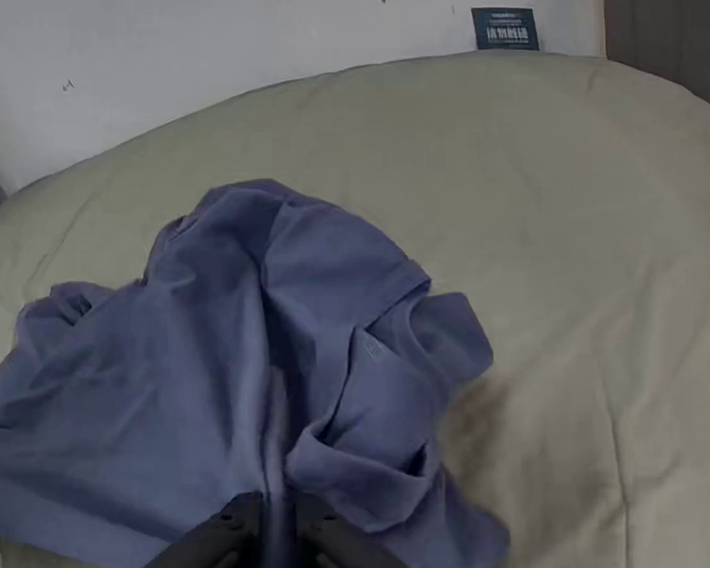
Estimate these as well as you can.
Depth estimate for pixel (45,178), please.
96 cm
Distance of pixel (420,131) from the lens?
44 cm
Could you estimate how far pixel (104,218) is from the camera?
47 cm
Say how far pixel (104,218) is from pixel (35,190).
82 cm
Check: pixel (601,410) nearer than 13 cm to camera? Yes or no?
no
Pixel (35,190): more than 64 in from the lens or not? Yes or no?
no
